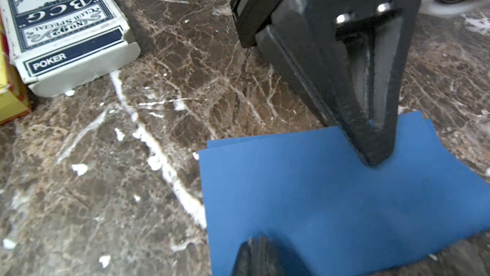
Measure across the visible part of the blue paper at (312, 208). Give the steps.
Physical size ≈ 12.7 cm
Opposite edges: (207, 223), (486, 184)
Size in pixels = √((486 - 207)² + (223 - 184)²) = 282 px
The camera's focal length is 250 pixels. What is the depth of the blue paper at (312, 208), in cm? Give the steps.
Depth = focal length · physical size / size in pixels = 250 · 12.7 / 282 = 11.3 cm
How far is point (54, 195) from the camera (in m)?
0.115
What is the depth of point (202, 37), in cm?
18.5
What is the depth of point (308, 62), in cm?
10.2
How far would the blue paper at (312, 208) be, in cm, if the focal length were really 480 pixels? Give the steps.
Depth = focal length · physical size / size in pixels = 480 · 12.7 / 282 = 21.6 cm
